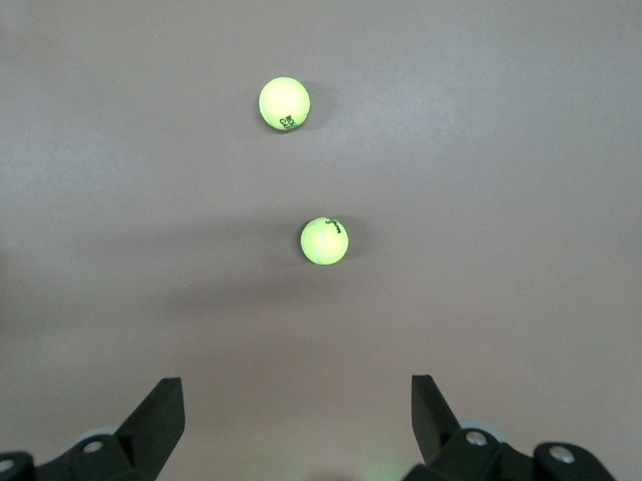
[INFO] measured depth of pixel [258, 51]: 53.6 centimeters
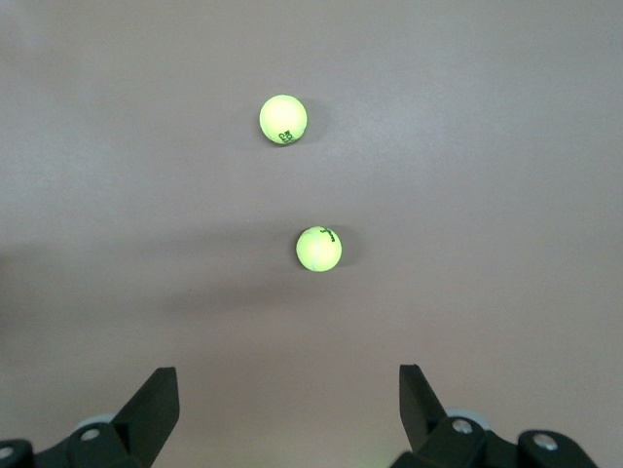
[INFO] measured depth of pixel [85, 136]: 58.1 centimeters
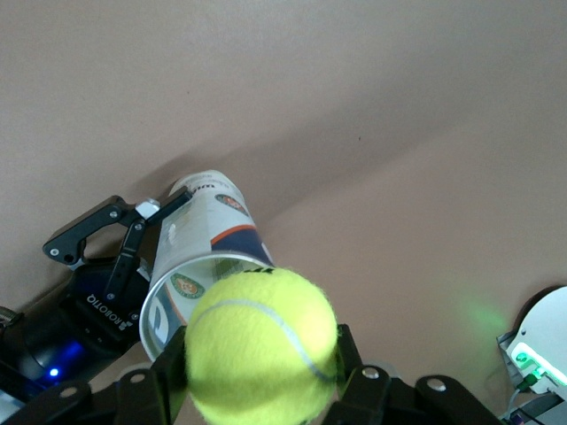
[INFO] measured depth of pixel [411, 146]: 39.5 centimeters
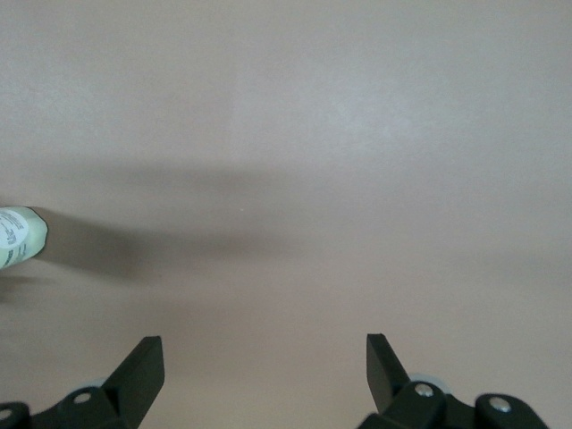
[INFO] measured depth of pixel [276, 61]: 42.3 centimeters
